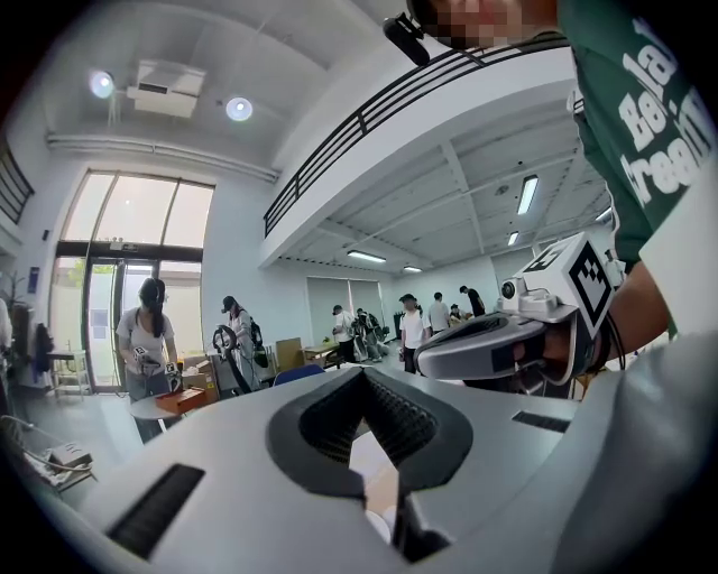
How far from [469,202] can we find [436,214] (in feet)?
2.251

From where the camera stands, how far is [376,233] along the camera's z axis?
2743mm

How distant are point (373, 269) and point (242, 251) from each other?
3.995 m

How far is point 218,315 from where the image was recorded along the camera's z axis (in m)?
2.529

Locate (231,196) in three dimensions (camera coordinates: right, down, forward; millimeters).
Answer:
(-2849, -1952, 2947)

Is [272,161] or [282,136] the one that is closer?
[282,136]

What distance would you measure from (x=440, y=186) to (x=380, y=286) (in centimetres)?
384.2

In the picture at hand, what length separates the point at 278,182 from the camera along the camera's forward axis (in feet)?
11.292

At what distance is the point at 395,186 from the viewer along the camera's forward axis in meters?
1.941

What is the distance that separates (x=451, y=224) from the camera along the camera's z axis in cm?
310.8

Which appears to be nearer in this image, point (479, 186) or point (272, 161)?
point (479, 186)

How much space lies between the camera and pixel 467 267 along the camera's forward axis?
4.982m

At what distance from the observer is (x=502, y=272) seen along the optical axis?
14.931ft

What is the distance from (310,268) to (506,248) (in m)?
5.998

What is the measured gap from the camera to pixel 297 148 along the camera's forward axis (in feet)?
9.351

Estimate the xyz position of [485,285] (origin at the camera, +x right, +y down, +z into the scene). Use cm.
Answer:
(393.9, 0.9, 467.3)

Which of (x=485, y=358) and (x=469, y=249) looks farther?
(x=469, y=249)
